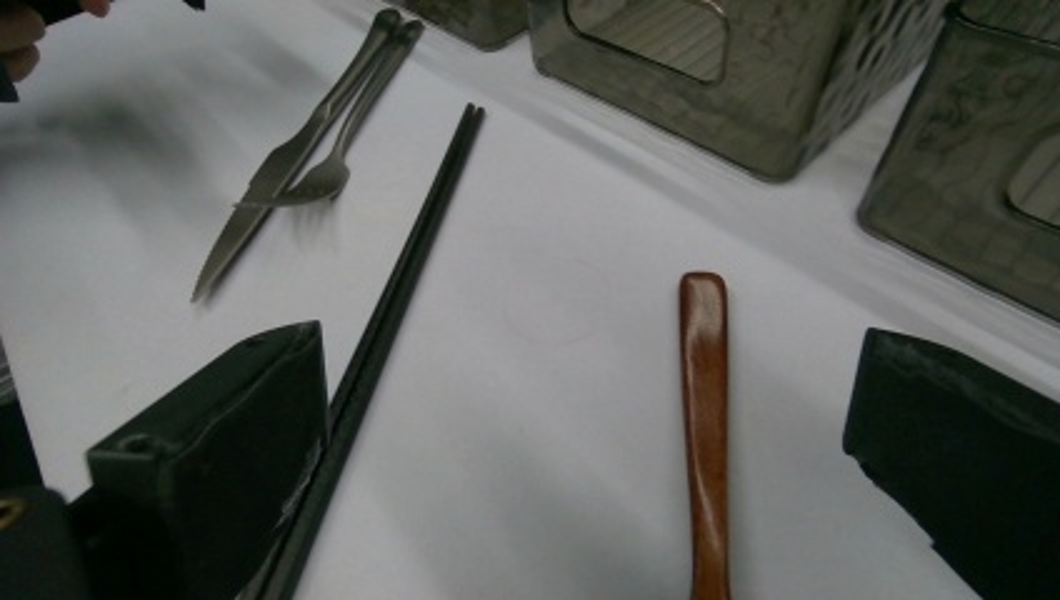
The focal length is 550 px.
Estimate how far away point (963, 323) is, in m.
0.169
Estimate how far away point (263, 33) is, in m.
0.358
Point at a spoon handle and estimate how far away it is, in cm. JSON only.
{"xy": [706, 426], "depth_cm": 15.5}
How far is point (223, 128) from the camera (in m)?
0.297
